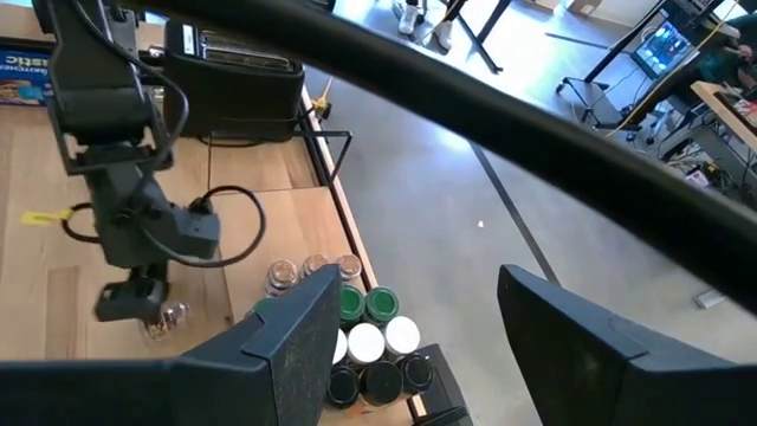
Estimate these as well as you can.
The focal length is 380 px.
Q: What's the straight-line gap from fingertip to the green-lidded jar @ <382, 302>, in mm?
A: 383 mm.
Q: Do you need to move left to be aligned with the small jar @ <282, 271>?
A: yes
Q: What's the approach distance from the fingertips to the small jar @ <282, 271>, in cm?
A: 34.9 cm forward.
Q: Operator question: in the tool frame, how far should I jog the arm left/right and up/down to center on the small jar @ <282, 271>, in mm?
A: 148 mm left / 191 mm down.
